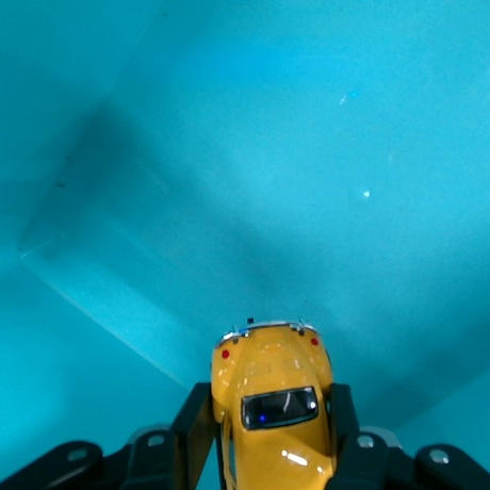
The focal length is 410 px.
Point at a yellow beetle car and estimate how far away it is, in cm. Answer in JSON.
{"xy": [274, 409], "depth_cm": 13.2}
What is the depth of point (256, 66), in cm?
16.1
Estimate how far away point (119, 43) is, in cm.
16.0
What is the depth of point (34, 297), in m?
0.208
